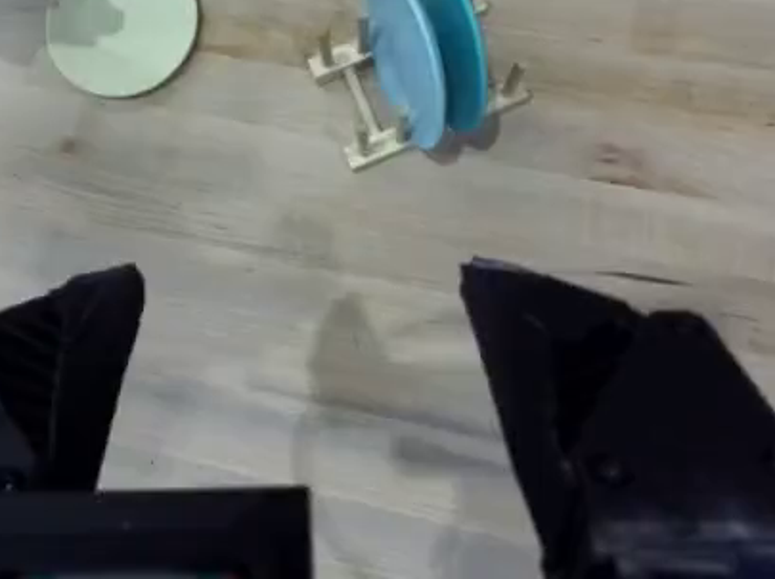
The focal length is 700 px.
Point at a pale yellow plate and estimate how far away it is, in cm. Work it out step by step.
Location: (125, 8)
Edges: (46, 21), (198, 21)
Size in pixels = 198 − 46 = 152 px
Actual size ≈ 11.6 cm
Distance = focal length × actual size / size in pixels = 700 × 11.6 / 152 = 53.4 cm
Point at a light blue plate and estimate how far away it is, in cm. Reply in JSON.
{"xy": [400, 33], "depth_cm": 40.5}
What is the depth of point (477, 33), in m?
0.365
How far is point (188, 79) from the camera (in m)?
0.507
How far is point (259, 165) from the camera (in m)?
0.492
